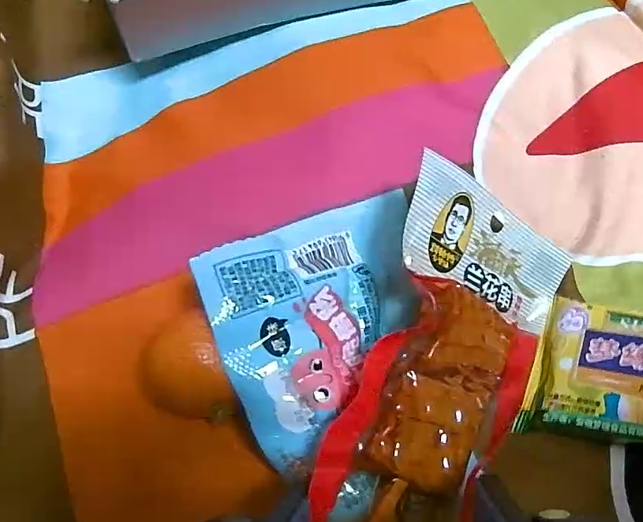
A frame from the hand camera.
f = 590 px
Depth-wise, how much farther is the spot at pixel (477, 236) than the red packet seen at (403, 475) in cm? 4 centimetres.
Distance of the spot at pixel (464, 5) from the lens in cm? 24 centimetres.
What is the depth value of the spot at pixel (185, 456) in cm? 16 centimetres.
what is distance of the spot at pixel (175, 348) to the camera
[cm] 16 centimetres.
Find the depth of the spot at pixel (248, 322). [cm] 16 centimetres.
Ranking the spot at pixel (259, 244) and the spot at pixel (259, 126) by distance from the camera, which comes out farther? The spot at pixel (259, 126).
